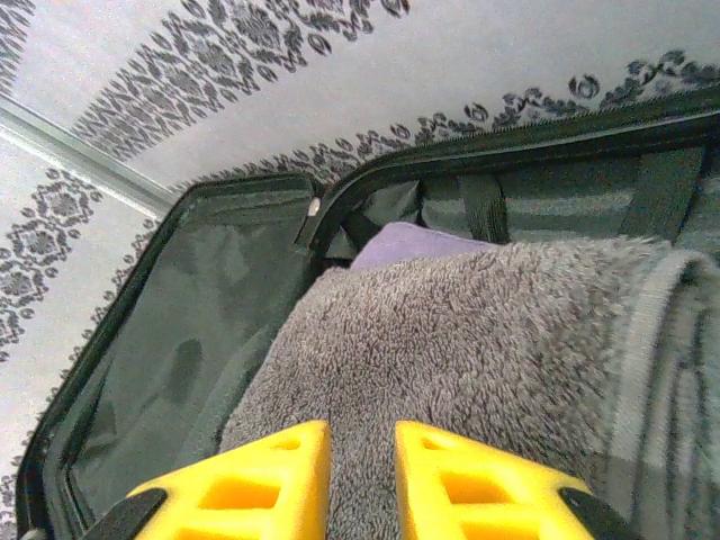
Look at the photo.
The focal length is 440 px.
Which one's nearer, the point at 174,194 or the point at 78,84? Closer: the point at 78,84
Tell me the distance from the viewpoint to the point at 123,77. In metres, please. The point at 123,77 sits about 0.374 m away.
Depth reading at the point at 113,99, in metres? The camera is 0.423 m from the point at 113,99.
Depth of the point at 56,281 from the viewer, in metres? About 0.590 m.
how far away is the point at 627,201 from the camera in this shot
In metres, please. Roughly 0.193 m from the viewpoint.
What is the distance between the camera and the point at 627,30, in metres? 0.173 m, roughly.
